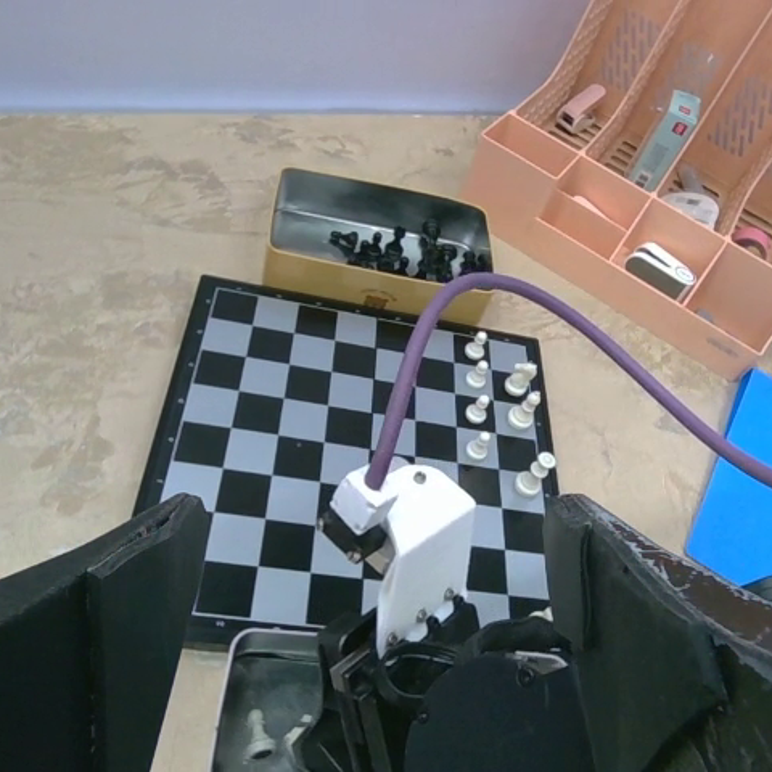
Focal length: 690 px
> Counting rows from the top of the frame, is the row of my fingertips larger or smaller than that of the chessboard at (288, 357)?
The row number is larger for the fingertips.
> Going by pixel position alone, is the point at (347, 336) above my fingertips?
Yes.
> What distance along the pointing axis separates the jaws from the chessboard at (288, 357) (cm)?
Roughly 28.3 cm ahead of the tips.
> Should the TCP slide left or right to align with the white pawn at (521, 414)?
Right for the white pawn at (521, 414).
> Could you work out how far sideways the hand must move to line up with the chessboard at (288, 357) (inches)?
About 3.5 in left, I think.
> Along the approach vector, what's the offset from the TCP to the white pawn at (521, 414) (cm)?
I'd say 26.4 cm.
